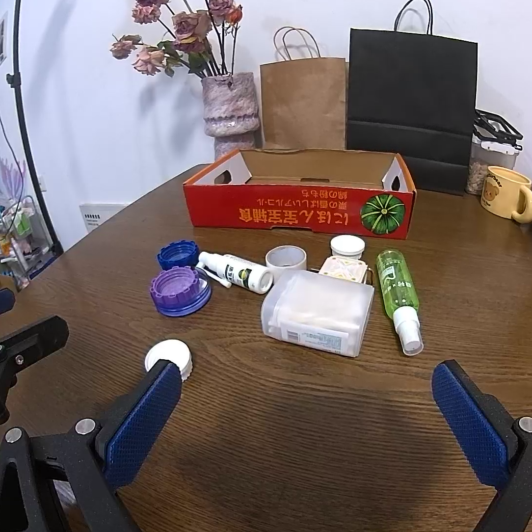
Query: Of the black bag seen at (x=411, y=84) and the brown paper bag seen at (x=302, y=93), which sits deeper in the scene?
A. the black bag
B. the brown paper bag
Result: B
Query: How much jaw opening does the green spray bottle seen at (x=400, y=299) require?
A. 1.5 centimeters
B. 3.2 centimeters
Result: B
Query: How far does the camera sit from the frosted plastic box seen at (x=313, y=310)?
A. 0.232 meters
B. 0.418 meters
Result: A
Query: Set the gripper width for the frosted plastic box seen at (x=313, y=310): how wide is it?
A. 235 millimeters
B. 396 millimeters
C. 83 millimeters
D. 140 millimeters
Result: C
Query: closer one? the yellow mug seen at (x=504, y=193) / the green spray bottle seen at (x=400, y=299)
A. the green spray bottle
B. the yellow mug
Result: A
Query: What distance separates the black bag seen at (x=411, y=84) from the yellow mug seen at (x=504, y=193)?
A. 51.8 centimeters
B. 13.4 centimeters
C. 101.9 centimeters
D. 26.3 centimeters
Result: D
